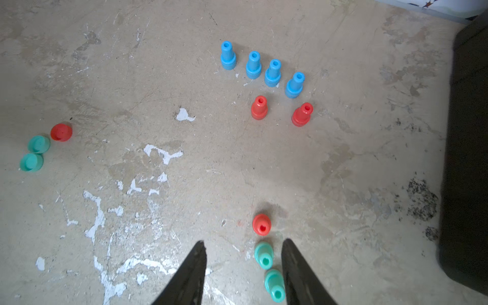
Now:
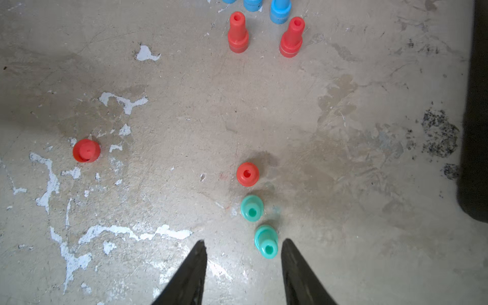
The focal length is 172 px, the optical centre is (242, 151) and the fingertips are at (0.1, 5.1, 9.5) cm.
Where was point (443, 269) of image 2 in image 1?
out of view
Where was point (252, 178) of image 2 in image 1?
[265, 228]
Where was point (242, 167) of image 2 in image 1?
[257, 217]
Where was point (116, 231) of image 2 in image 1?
[148, 265]
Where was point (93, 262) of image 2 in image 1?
[127, 290]
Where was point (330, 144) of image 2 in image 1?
[330, 202]
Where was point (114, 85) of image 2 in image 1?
[157, 139]
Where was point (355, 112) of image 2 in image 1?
[351, 176]
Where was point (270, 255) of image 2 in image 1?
[278, 299]
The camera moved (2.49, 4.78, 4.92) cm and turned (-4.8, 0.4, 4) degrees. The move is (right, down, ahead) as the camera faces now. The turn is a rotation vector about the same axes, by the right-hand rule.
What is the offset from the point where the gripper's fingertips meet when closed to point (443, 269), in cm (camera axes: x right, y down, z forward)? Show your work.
Same point in image 1: out of view, so can't triangulate
Depth ≈ 19.5 cm
Right of the camera ≈ 22.8 cm
Down from the camera ≈ 12.5 cm
From the fingertips = (right, down, depth) - fingertips = (22.8, 12.5, 19.5) - (0.1, 5.1, 9.5) = (22.7, 7.4, 10.0) cm
Between the fingers? no
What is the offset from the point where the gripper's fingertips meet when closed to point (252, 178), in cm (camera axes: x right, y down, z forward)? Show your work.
Same point in image 1: (265, 228)
Lens distortion: small, but non-square pixels can throw off triangulation
Depth ≈ 17.2 cm
Right of the camera ≈ 1.0 cm
Down from the camera ≈ 2.5 cm
From the fingertips = (right, down, depth) - fingertips = (1.0, 2.5, 17.2) - (0.1, 5.1, 9.5) = (0.9, -2.6, 7.7) cm
Between the fingers? no
